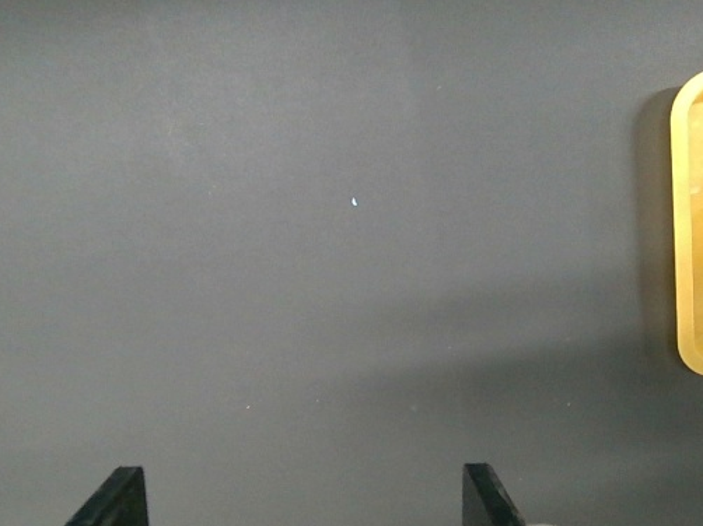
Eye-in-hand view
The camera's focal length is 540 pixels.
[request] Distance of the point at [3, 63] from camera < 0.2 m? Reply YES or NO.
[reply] NO
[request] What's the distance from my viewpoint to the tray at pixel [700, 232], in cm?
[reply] 49.4 cm, roughly.
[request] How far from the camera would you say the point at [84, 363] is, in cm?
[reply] 51.6 cm.
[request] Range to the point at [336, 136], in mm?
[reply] Roughly 489 mm from the viewpoint.
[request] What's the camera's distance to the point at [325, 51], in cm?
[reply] Approximately 48.0 cm.
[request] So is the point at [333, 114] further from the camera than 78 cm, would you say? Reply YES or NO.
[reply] NO
